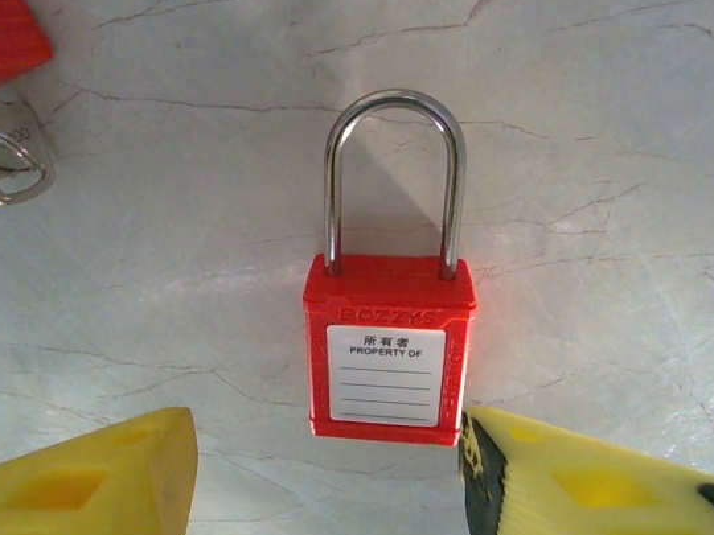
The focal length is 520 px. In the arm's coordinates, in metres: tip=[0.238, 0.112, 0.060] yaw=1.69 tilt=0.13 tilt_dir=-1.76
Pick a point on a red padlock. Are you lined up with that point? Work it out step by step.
Red padlock: at (388, 358)
Spot straight below the gripper: (341, 336)
Error right in the picture ≈ 0.010 m
Error up in the picture ≈ -0.006 m
Picture right, in the arm's axes = (cos(yaw), sin(yaw)) = (cos(1.69), sin(1.69)) = (-0.119, 0.993)
Picture up, in the arm's axes = (-sin(yaw), cos(yaw)) = (-0.993, -0.119)
Move = error right * picture right + error up * picture up = 0.010 * (-0.119, 0.993) + (-0.006) * (-0.993, -0.119) = (0.005, 0.011) m
Goal = tip + move = (0.238, 0.112) + (0.005, 0.011) = (0.243, 0.123) m
Length of the move = sqrt(0.005^2 + 0.011^2) = 0.012 m
Lined up (within 0.02 m)? 0.012 < 0.02, so yes
